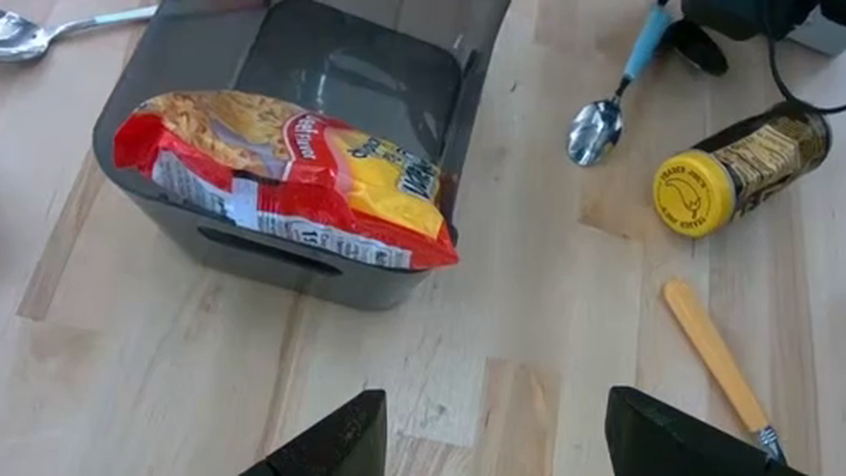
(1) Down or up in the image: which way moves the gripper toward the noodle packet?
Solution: up
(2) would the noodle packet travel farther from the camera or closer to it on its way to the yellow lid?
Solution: farther
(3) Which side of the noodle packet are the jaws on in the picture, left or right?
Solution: right
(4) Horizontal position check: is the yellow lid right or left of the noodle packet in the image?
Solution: right
